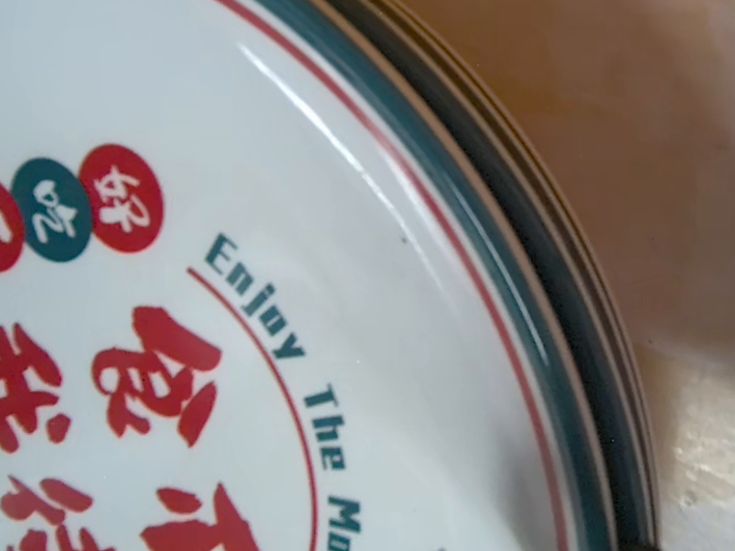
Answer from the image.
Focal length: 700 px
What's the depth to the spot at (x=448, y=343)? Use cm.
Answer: 10.1
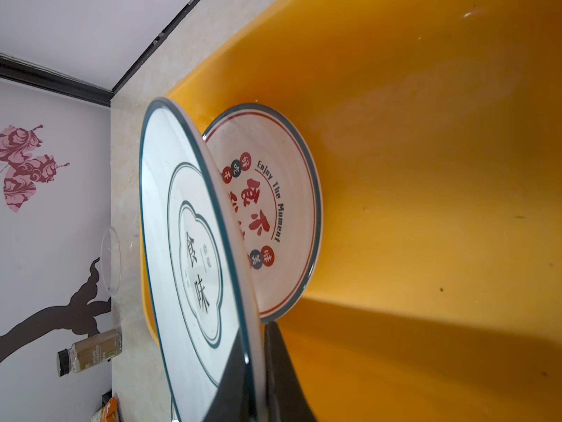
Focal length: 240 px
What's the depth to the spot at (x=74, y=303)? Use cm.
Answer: 53.9
